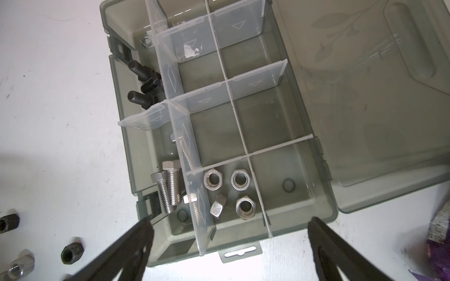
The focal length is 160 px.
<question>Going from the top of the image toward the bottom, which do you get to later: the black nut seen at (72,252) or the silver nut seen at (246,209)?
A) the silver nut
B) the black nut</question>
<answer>B) the black nut</answer>
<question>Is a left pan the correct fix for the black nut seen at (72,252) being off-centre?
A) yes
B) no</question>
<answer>A) yes</answer>
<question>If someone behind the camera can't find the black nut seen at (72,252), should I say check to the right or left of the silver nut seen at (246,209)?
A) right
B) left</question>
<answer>B) left</answer>
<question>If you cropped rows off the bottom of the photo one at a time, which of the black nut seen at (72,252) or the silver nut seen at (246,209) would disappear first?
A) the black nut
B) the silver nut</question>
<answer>A) the black nut</answer>
